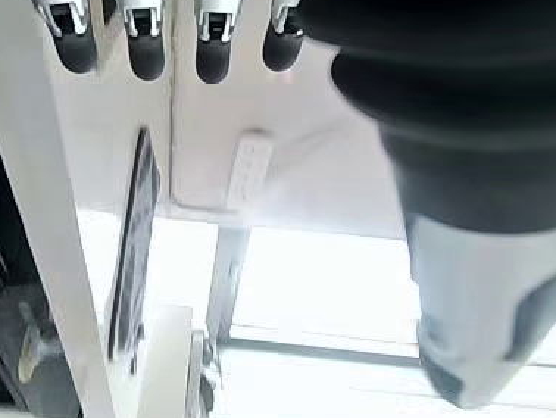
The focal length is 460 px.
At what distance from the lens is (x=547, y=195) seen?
0.232 feet

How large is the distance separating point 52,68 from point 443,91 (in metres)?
0.217

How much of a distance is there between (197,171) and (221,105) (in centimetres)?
19.3

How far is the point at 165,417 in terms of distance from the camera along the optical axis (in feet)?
3.054

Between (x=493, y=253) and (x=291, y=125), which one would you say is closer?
(x=493, y=253)

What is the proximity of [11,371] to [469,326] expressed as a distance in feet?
2.170

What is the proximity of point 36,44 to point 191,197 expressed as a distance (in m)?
0.891

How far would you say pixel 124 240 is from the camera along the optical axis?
467 mm

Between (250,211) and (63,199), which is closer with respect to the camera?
(63,199)

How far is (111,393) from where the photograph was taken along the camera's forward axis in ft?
1.725

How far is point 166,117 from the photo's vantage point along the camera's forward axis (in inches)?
25.99

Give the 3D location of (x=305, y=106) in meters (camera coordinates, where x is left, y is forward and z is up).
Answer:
(-0.052, 0.905, 0.202)

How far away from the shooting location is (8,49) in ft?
0.676

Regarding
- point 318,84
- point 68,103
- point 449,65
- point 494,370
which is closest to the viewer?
point 449,65

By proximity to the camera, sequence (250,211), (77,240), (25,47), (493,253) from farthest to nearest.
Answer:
1. (250,211)
2. (77,240)
3. (25,47)
4. (493,253)

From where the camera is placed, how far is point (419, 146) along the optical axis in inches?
2.77

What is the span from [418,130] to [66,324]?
414 mm

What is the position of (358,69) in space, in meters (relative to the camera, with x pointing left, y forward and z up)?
(-0.012, 0.070, 0.021)

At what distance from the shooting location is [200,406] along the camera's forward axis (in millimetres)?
980

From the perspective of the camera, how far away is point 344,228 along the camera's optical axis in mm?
1178

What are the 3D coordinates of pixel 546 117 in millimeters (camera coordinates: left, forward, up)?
(-33, 61, 12)

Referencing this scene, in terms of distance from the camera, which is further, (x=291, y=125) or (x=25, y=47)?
(x=291, y=125)

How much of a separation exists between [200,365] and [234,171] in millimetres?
437
